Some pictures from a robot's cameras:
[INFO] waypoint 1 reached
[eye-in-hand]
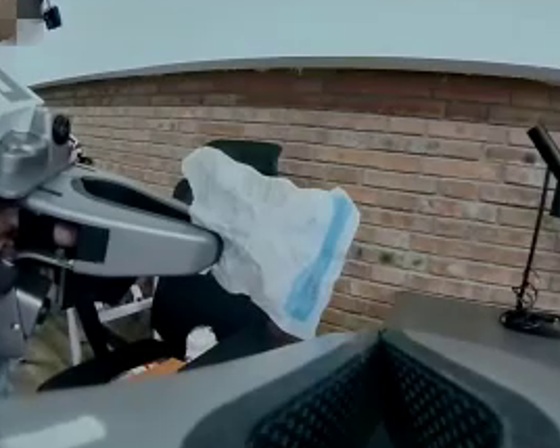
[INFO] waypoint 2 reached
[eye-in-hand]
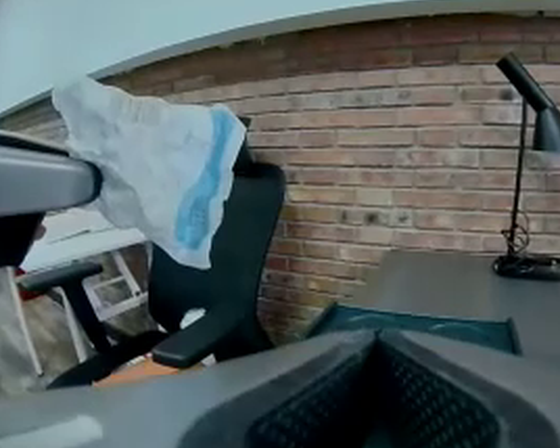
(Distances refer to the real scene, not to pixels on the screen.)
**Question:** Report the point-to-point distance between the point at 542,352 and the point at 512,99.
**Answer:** 655 mm

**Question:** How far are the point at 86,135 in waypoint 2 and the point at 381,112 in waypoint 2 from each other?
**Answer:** 834 mm

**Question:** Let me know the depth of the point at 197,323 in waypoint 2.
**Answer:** 639 mm

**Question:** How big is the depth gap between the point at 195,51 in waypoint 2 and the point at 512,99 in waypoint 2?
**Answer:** 481 mm

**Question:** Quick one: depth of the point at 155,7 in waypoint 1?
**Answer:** 1273 mm

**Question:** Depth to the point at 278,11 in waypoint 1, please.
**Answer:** 935 mm

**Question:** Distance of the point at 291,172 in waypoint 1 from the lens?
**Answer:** 1109 mm

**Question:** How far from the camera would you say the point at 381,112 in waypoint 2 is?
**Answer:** 847 mm

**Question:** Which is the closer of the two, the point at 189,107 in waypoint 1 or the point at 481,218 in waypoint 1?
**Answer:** the point at 481,218 in waypoint 1

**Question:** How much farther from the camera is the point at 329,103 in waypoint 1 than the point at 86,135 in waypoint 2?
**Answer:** 839 mm

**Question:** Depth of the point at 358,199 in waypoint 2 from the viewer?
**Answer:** 945 mm

